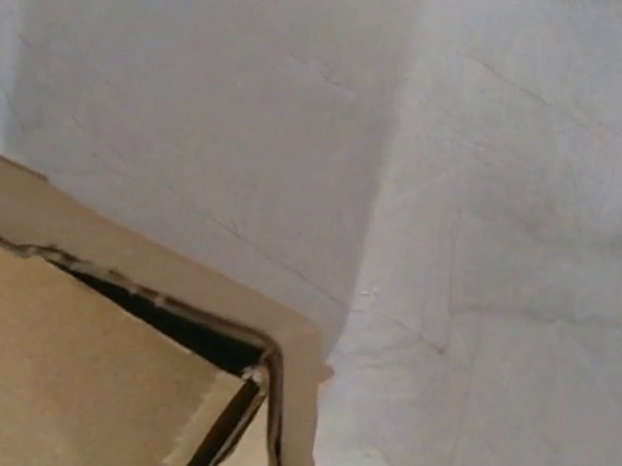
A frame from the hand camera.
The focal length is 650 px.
Q1. I'd like the distance from the camera to the spot at x=173, y=235.
A1. 27.4 cm

Q2. Judge whether the spot at x=186, y=435 lies more than 5 cm away from the camera.
A2. Yes

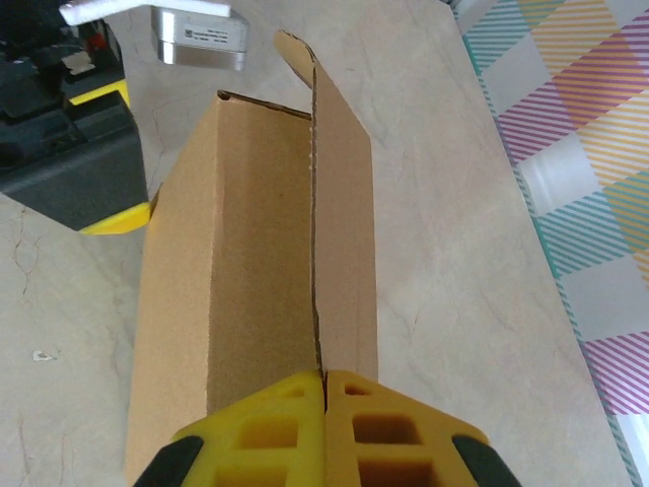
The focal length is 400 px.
Q3. I'd like the distance from the camera to the spot at x=598, y=168.
A3. 49.9 cm

Q4. Judge whether the spot at x=284, y=282 lies more than 20 cm away from the camera.
A4. No

